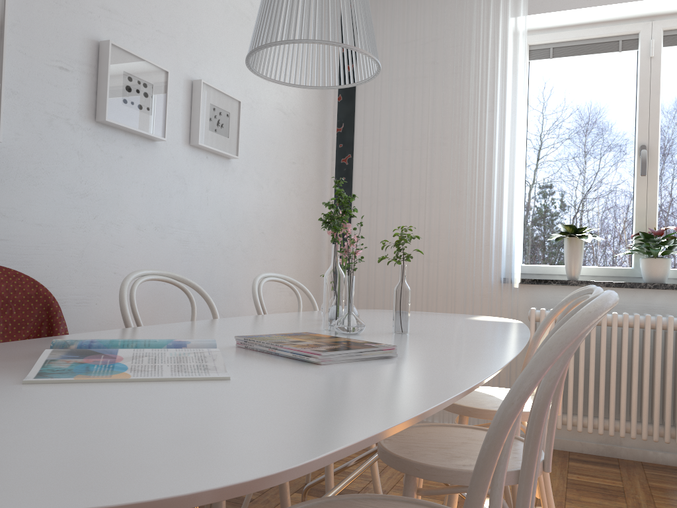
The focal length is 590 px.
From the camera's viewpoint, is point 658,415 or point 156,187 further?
point 658,415

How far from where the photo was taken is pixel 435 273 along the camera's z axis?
3477mm

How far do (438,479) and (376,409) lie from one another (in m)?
0.68

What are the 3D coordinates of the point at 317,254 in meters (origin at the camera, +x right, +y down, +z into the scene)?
(-0.13, -0.06, 3.65)

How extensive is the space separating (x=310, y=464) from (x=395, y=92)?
334 centimetres

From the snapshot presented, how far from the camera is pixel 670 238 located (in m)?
3.17

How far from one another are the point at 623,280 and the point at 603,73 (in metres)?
1.21

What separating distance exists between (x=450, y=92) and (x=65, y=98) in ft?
7.42

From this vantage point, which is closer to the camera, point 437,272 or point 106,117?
point 106,117

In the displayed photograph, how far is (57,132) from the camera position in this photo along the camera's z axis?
6.04 feet

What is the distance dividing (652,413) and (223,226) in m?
2.32

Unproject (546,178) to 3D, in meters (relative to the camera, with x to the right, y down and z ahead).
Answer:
(1.26, -0.52, 3.55)

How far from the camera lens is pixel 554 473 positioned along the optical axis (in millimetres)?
2834

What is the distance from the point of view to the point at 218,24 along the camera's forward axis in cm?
262

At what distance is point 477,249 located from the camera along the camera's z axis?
336 cm

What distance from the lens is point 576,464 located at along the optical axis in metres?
2.98

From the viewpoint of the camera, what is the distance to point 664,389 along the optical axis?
290 cm

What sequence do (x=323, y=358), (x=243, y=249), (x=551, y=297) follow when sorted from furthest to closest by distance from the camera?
(x=551, y=297) > (x=243, y=249) > (x=323, y=358)

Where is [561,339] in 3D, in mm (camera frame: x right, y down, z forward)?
(250, 84, 657)

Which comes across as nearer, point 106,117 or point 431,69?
point 106,117

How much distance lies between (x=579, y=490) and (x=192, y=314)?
190cm

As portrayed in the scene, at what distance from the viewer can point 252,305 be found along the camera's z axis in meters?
2.95

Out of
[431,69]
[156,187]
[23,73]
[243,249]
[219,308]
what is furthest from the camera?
[431,69]
